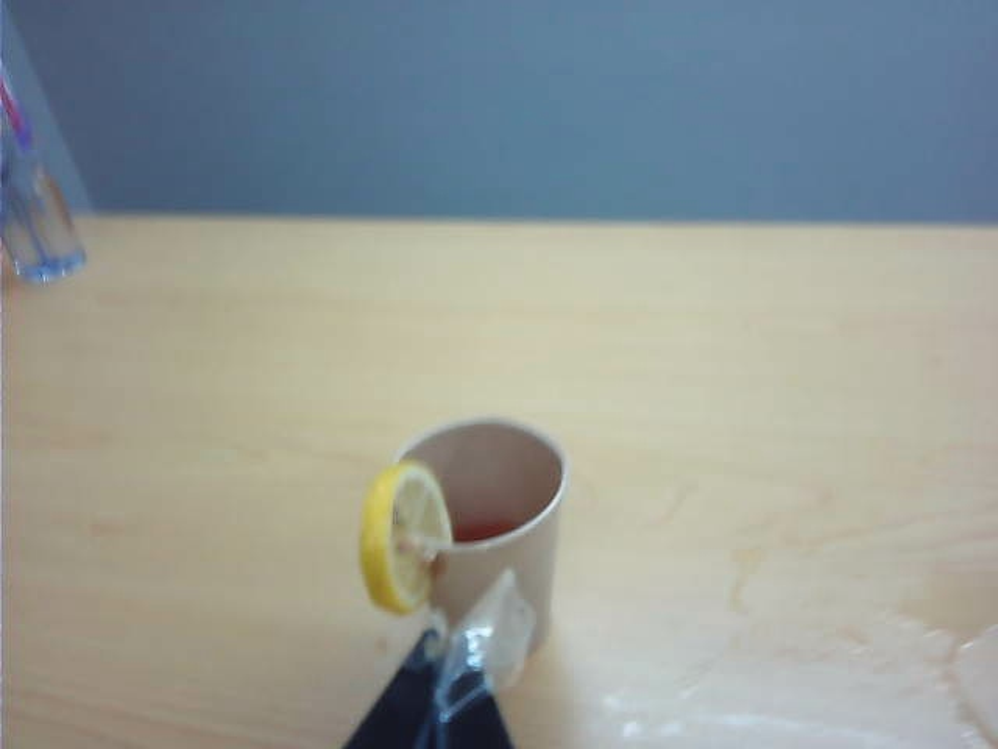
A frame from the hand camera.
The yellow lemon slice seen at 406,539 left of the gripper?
Yes.
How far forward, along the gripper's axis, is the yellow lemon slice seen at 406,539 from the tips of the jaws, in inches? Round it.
~5 inches.
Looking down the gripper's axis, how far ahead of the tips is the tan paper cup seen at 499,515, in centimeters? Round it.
~20 centimeters.
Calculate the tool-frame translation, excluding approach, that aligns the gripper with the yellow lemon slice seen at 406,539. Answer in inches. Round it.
Left by 1 inch, down by 4 inches.
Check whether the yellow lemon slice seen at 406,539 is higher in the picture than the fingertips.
Yes.
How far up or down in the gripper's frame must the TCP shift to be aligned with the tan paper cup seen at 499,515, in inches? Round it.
It's 6 inches down.
